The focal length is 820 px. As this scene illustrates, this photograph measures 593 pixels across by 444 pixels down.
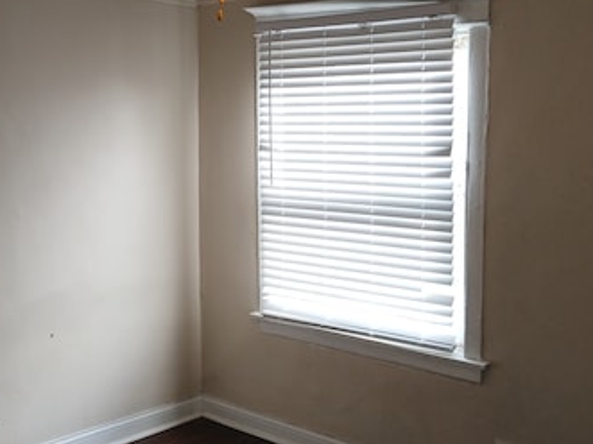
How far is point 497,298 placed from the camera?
347cm

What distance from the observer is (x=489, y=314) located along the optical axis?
11.4 feet

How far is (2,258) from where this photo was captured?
356 centimetres

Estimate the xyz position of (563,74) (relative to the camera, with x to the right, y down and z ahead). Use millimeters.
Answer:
(1007, -565, 3215)

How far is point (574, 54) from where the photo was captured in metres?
3.18

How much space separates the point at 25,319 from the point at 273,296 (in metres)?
1.24

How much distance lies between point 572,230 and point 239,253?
173 centimetres

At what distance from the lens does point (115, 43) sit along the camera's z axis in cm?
394

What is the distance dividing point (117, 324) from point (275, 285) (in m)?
0.83

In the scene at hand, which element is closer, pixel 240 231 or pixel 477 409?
pixel 477 409

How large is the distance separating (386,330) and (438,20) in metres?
1.38

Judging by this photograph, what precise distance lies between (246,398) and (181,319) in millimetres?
545

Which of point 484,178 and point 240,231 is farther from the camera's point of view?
point 240,231

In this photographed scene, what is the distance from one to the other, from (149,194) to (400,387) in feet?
5.16

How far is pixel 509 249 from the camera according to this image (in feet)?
11.2

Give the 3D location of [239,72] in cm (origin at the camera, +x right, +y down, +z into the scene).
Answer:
(-30, -78, 421)

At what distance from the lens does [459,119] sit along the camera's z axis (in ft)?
11.4

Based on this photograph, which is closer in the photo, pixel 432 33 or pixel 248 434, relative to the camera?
pixel 432 33

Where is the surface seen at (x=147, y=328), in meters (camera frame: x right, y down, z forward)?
(-0.79, 0.56, 4.28)

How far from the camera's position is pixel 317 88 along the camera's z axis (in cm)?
388

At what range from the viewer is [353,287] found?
3.87 metres
